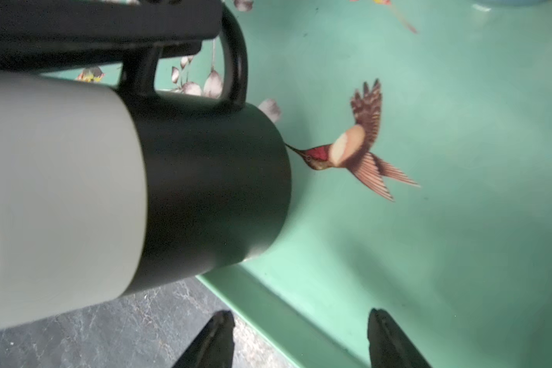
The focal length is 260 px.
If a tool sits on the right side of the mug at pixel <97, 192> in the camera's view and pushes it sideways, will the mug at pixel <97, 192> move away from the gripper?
yes
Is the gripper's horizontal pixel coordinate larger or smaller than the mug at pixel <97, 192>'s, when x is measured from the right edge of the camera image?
smaller
